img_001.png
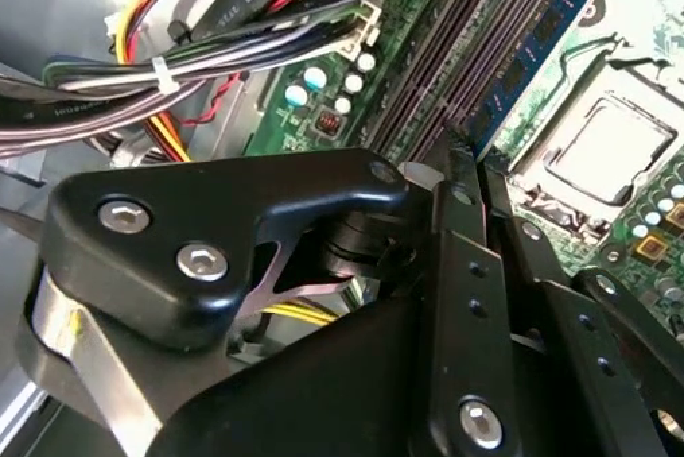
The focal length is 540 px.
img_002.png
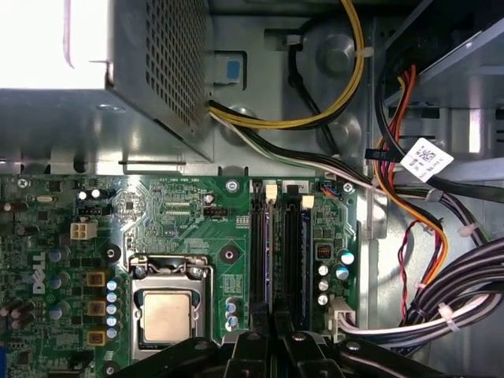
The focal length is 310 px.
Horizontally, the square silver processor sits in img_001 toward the right.
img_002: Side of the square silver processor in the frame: left.
